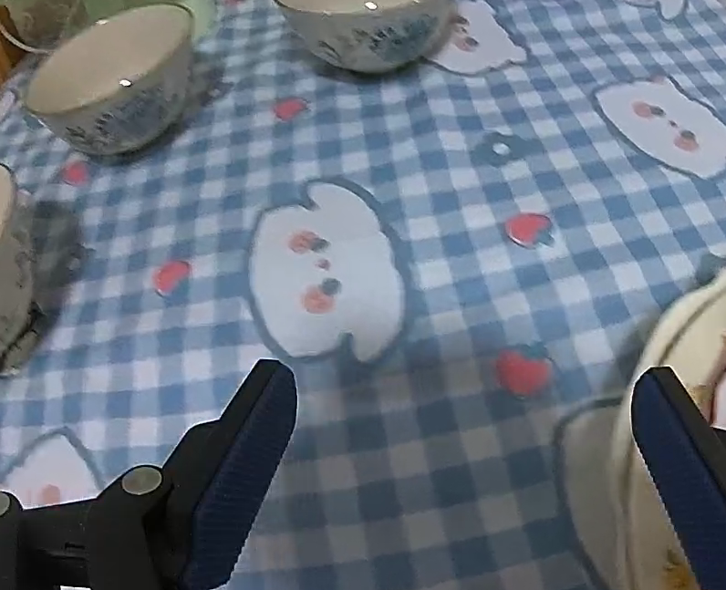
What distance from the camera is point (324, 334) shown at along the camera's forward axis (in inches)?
9.98

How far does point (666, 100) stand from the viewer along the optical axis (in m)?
0.309

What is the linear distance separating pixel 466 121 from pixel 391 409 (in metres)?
0.184

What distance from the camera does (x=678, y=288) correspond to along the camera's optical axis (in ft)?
0.762

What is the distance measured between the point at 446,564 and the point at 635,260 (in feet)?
0.539

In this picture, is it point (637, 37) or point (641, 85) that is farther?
point (637, 37)

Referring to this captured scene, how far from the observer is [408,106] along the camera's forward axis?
1.109 ft

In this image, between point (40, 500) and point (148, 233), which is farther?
point (148, 233)

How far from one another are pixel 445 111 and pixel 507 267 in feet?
0.395

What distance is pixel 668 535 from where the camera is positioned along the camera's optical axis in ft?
0.459

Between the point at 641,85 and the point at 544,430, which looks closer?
the point at 544,430

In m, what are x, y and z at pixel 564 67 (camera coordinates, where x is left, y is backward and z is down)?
(-0.135, -0.341, -0.155)

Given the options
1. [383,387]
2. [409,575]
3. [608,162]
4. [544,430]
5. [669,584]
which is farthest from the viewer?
[608,162]

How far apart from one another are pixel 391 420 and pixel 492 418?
4.0 centimetres

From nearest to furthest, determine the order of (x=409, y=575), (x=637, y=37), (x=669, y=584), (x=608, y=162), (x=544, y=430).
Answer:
(x=669, y=584)
(x=409, y=575)
(x=544, y=430)
(x=608, y=162)
(x=637, y=37)

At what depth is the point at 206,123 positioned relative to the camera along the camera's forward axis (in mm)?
363

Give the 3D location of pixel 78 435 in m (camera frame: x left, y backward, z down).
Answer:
(0.139, -0.242, 0.071)

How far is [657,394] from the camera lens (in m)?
0.098

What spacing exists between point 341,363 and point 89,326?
0.471ft

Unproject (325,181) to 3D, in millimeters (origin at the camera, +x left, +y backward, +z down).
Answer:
(22, -310, -63)

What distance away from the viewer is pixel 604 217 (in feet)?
0.864

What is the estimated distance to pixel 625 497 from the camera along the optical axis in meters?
0.155

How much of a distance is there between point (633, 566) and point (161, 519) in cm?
13.4
